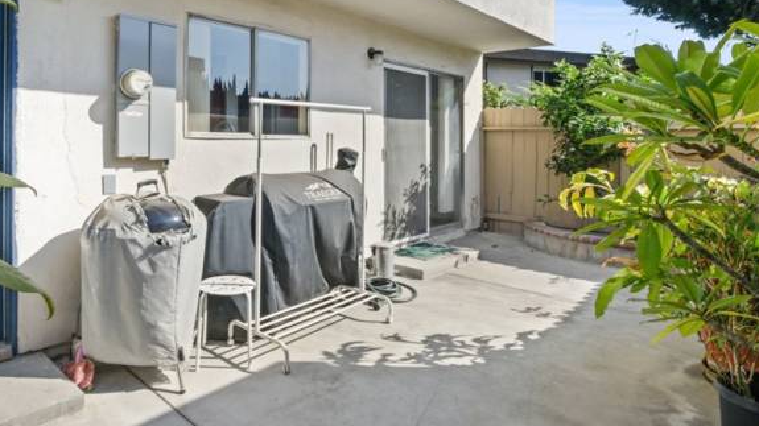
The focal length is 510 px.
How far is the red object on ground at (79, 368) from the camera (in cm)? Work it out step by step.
Endpoints: (75, 339), (86, 391)
Real span ≈ 32.6 cm
Apparent span = sqrt((86 - 75)^2 + (391 - 339)^2) = 53 px
Depth = focal length * real span / apparent span = 510 * 32.6 / 53 = 313.7 cm
